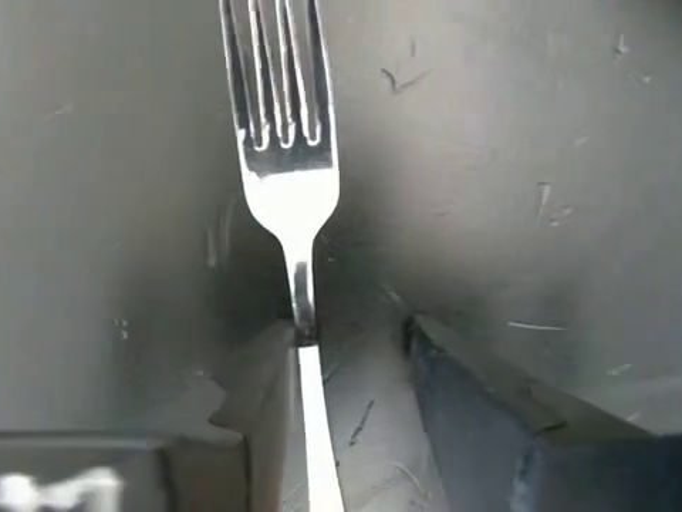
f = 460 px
> What distance separates the spot at pixel 354,359 from the spot at pixel 397,56?
A) 4 inches
B) 3 inches
B) 3 inches
> Depth of the silver fork seen at 283,135 from the viewer?
A) 9 inches
B) 4 inches
B) 4 inches
> So how far away from us is the spot at pixel 642,289 in this picture?
A) 4 inches
B) 3 inches
C) 2 inches
A) 4 inches
